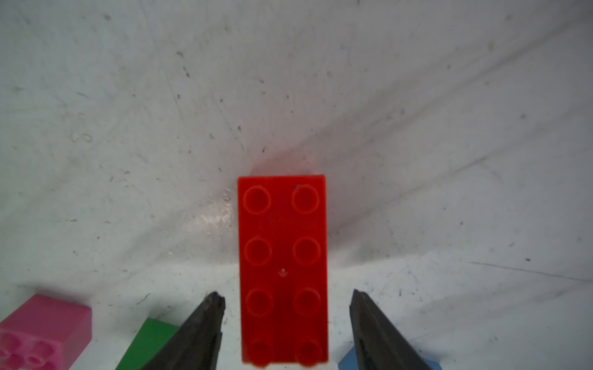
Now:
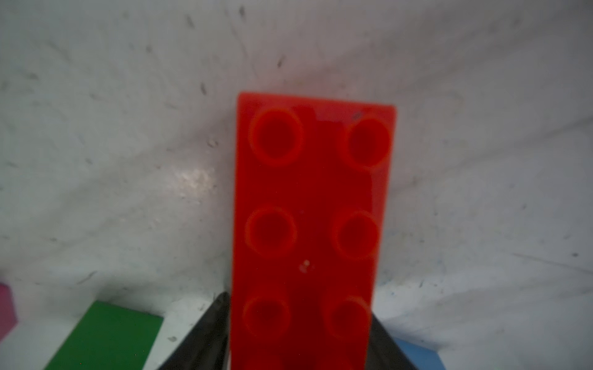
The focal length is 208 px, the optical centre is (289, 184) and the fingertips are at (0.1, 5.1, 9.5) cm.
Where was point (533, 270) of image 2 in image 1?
[498, 276]
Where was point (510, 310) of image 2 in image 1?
[493, 316]
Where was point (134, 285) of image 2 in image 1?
[175, 303]
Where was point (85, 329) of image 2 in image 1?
[139, 343]
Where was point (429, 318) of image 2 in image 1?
[418, 326]
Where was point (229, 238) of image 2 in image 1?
[238, 258]
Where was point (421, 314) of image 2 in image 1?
[410, 322]
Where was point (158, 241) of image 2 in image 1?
[193, 267]
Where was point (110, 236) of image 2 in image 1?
[161, 266]
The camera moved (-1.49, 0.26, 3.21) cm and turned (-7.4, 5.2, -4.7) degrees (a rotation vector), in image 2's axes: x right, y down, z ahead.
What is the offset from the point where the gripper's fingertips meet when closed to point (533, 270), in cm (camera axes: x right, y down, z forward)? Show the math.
Same point in image 1: (498, 276)
Lens distortion: small
Corrected for the turn = (498, 276) rotated by (7.4, -5.2, 4.7) degrees = (449, 254)
Disparity in x = 449 - 533 = -84 px
Pixels from centre = 449 - 289 = 160 px
Depth = (focal length * move right - pixels from centre * move ahead) / disparity = (208 * (-1.49) - 160 * 3.21) / (-84) = (-309.92 - 513.6) / (-84) = -823.52 / (-84) = 9.8 cm
Right of the camera ≈ 11.6 cm
Down from the camera ≈ 3.8 cm
From the fingertips = (right, down, depth) - fingertips = (11.6, 3.8, 9.8) - (0.1, 5.1, 9.5) = (11.5, -1.3, 0.3) cm
Is that point where the fingertips would close? no
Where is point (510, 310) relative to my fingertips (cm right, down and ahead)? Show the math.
Same point in image 1: (493, 316)
Lens distortion: small
Corrected for the turn = (493, 316) rotated by (7.4, -5.2, 4.7) degrees = (438, 286)
Disparity in x = 438 - 510 = -72 px
Pixels from centre = 438 - 289 = 149 px
Depth = (focal length * move right - pixels from centre * move ahead) / disparity = (208 * (-1.49) - 149 * 3.21) / (-72) = (-309.92 - 478.29) / (-72) = -788.21 / (-72) = 10.9 cm
Right of the camera ≈ 11.7 cm
Down from the camera ≈ 6.2 cm
From the fingertips = (right, down, depth) - fingertips = (11.7, 6.2, 10.9) - (0.1, 5.1, 9.5) = (11.6, 1.1, 1.4) cm
Is that point where the fingertips would close? no
